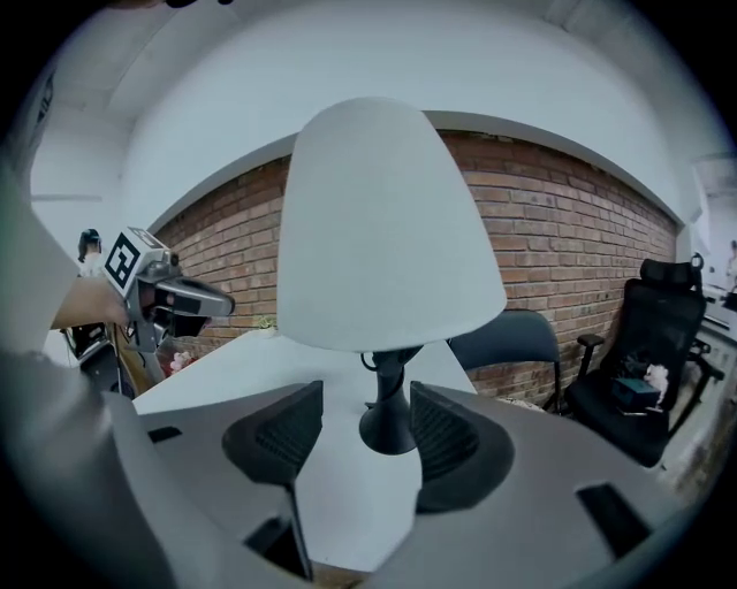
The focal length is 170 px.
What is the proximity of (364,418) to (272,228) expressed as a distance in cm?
69.9

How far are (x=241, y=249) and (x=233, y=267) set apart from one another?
0.328ft

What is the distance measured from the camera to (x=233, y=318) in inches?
28.54

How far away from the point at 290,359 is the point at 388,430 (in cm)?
35.9

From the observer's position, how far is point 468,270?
87 millimetres

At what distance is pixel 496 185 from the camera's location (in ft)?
1.554

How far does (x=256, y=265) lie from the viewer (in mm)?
651

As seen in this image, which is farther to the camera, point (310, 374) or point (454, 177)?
point (310, 374)

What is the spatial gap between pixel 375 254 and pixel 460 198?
7.1cm

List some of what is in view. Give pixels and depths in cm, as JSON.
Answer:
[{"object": "shade", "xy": [387, 230], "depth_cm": 8.5}]

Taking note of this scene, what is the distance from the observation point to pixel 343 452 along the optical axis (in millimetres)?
185

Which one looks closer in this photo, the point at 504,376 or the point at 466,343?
the point at 466,343

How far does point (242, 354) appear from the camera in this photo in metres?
0.484

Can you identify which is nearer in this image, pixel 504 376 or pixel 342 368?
pixel 342 368

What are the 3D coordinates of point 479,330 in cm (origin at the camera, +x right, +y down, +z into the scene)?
(37.5, 11.8, 52.3)

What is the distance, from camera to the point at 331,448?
192 mm

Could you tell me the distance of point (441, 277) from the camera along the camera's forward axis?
0.274 feet

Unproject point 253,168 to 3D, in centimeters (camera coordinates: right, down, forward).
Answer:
(-48.9, -54.4, 56.1)
